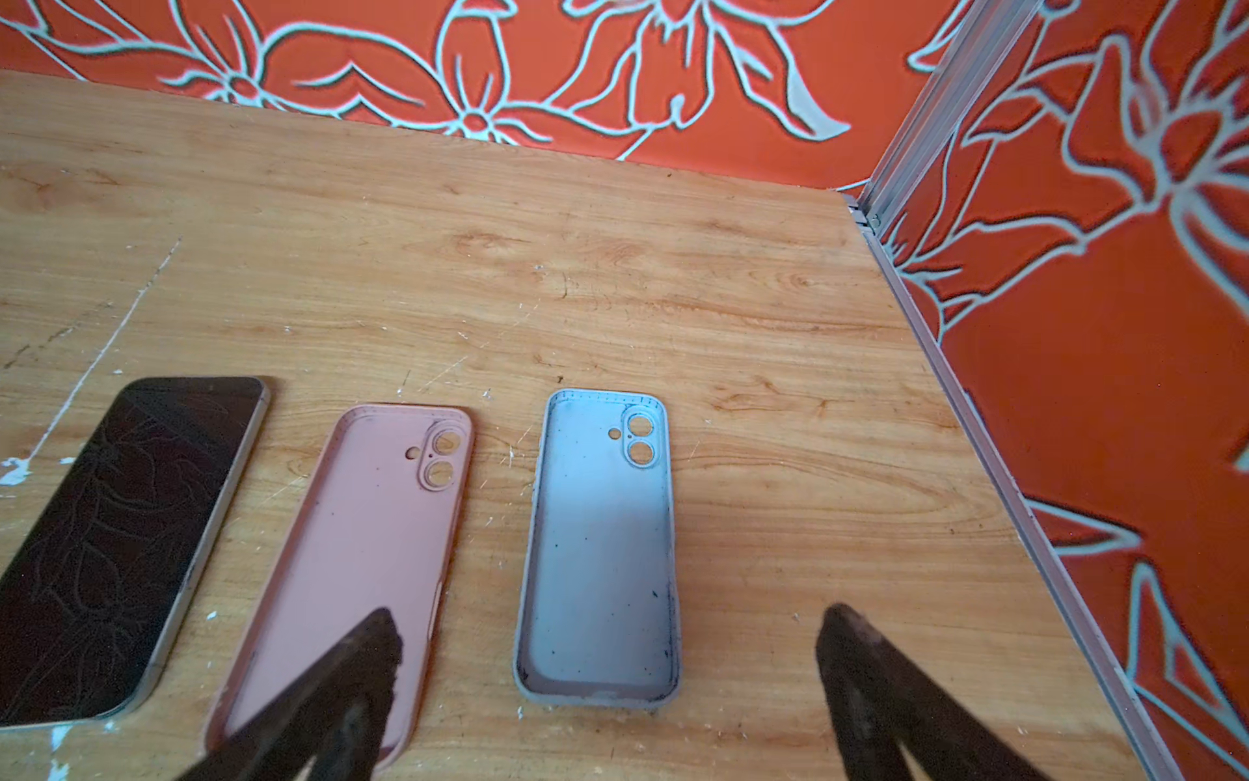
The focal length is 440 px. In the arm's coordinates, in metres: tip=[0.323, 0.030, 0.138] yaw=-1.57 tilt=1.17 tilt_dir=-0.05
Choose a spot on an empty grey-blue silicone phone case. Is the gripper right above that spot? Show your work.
Empty grey-blue silicone phone case: pixel (599, 547)
Spot straight below the gripper: (575, 697)
Offset right in the picture ~ 0.010 m
Offset up in the picture ~ 0.059 m
Picture right, in the arm's axes = (cos(yaw), sin(yaw)) = (cos(-1.57), sin(-1.57)) = (0.001, -1.000)
Picture up, in the arm's axes = (-sin(yaw), cos(yaw)) = (1.000, 0.001)
Move = offset right * picture right + offset up * picture up = 0.010 * (0.001, -1.000) + 0.059 * (1.000, 0.001) = (0.059, -0.010) m
Goal = tip + move = (0.323, 0.030) + (0.059, -0.010) = (0.382, 0.020) m
Distance to move = sqrt(0.059**2 + (-0.010)**2) = 0.060 m
Lined up (within 0.02 m)? 0.060 >= 0.02, so no
